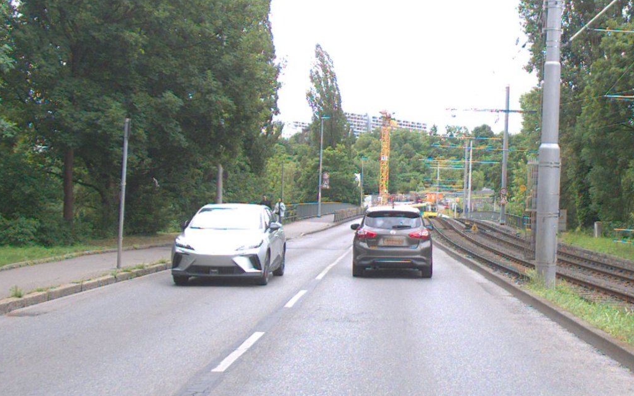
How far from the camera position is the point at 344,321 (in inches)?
527

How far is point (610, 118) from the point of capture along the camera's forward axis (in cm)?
5213

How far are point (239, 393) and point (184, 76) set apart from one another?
24654 mm

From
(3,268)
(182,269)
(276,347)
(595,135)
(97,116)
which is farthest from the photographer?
(595,135)

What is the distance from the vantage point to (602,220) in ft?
183

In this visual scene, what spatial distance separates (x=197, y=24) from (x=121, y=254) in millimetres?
7748

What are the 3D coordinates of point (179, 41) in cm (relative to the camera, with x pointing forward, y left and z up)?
(3292, 441, 479)

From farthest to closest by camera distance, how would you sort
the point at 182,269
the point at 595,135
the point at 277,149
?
the point at 277,149, the point at 595,135, the point at 182,269

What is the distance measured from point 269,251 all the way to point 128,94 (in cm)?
1237

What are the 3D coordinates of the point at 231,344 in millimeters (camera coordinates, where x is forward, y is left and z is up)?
(10987, 919, -1516)

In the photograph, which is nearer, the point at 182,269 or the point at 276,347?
the point at 276,347

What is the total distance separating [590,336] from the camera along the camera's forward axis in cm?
1152

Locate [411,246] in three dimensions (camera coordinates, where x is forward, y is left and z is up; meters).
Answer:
(21.01, -1.98, -0.96)

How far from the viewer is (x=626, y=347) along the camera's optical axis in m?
10.0

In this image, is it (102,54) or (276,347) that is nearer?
(276,347)

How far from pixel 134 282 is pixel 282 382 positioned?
1111 centimetres

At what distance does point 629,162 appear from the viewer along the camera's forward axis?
49.4 m

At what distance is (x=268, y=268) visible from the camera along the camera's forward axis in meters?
19.8

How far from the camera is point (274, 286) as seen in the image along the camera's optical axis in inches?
757

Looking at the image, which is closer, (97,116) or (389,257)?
(389,257)

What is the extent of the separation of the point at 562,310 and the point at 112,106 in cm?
1778

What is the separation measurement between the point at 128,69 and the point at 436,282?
13.6 meters

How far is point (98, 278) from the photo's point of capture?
18809mm
